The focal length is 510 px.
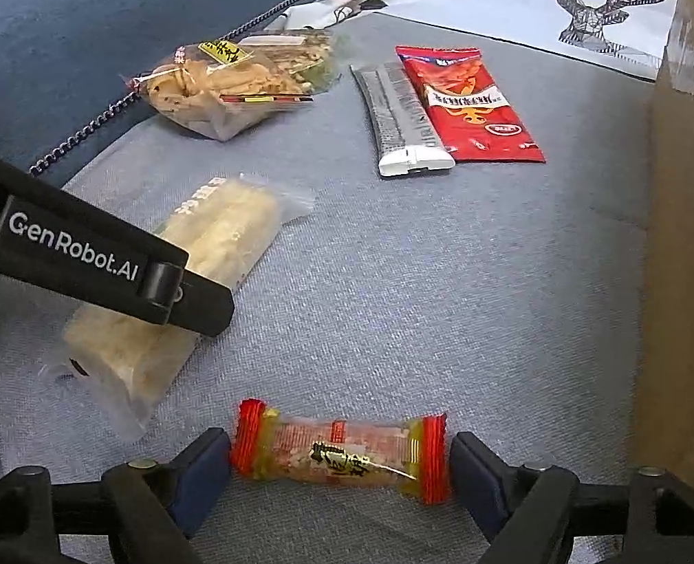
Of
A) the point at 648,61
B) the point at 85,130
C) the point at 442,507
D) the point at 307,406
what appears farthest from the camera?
the point at 648,61

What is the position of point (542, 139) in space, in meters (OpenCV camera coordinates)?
(0.120, -0.090, 0.293)

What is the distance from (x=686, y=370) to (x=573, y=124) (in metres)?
0.231

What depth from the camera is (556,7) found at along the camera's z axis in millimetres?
452

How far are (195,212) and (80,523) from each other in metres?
0.154

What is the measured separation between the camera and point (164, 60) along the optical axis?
310 mm

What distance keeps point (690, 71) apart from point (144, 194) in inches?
11.48

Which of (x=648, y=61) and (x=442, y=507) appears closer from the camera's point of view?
(x=442, y=507)

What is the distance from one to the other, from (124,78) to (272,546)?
0.893 feet

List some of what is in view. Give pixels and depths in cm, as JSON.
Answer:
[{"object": "red-ended candy", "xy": [340, 454], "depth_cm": 14.2}]

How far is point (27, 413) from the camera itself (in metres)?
0.175

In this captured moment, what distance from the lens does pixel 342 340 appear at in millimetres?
195

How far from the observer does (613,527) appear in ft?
0.254

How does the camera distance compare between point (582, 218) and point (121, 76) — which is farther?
point (121, 76)

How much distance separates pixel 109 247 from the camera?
11.9 cm

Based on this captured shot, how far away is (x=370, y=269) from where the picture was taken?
0.221 m

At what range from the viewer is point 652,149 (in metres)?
0.274

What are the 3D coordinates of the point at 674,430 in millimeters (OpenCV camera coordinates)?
(91, 40, 117)
